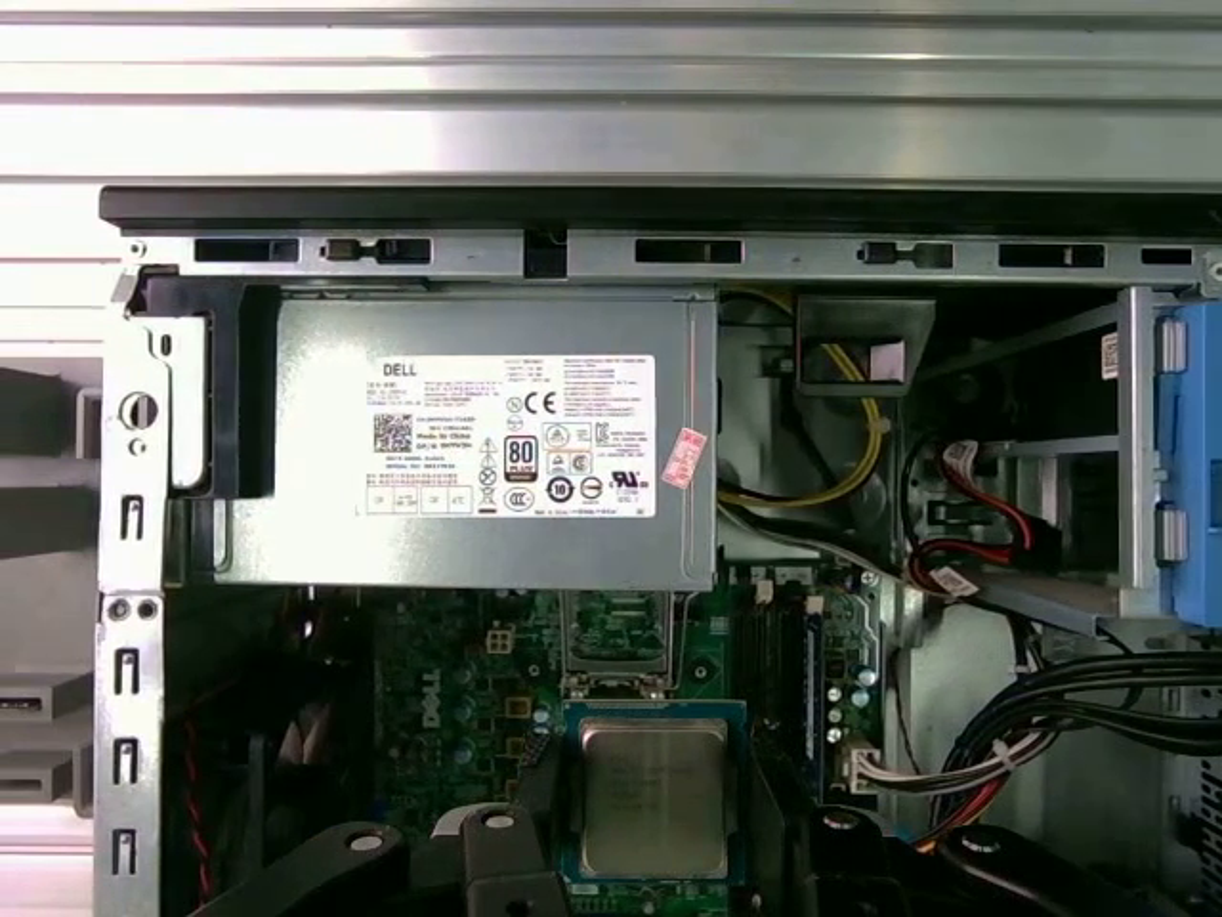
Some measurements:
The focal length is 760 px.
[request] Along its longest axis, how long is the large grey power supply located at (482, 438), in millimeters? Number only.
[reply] 116
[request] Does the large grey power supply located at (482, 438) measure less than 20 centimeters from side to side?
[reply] Yes
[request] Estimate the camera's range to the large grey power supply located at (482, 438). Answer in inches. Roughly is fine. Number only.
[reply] 8
